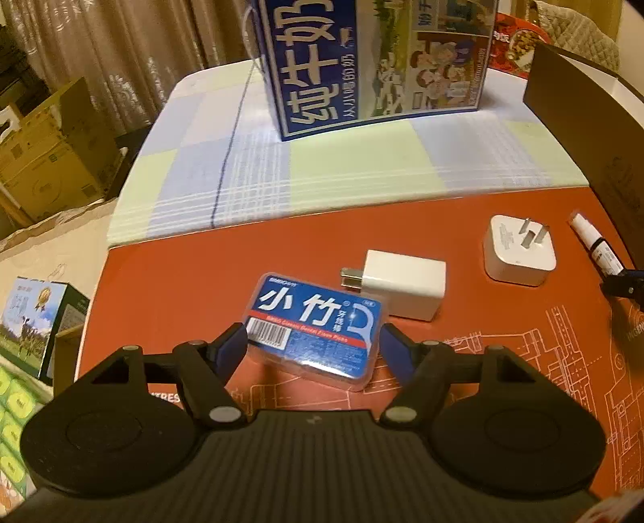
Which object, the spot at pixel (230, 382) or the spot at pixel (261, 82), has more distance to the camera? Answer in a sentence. Comparing how far the spot at pixel (230, 382) and the spot at pixel (261, 82) are from the camera, the farther is the spot at pixel (261, 82).
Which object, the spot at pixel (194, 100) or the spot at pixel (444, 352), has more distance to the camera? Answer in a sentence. Comparing how far the spot at pixel (194, 100) and the spot at pixel (444, 352) are from the camera, the farther is the spot at pixel (194, 100).
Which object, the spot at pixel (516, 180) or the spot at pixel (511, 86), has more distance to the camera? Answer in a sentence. Comparing how far the spot at pixel (516, 180) and the spot at pixel (511, 86) are from the camera, the farther is the spot at pixel (511, 86).
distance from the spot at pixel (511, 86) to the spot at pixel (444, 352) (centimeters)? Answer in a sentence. The real-world distance between the spot at pixel (511, 86) and the spot at pixel (444, 352) is approximately 55.5 centimeters.
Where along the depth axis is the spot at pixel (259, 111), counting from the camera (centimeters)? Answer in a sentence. The distance between the lens and the spot at pixel (259, 111) is 36.9 centimeters.
